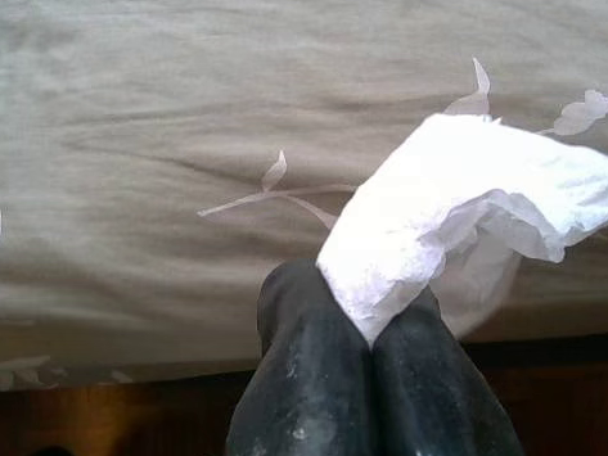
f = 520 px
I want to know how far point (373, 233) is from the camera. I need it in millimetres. 71
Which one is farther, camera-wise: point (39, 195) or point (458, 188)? point (39, 195)
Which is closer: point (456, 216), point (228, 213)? point (456, 216)
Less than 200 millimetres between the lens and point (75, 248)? no
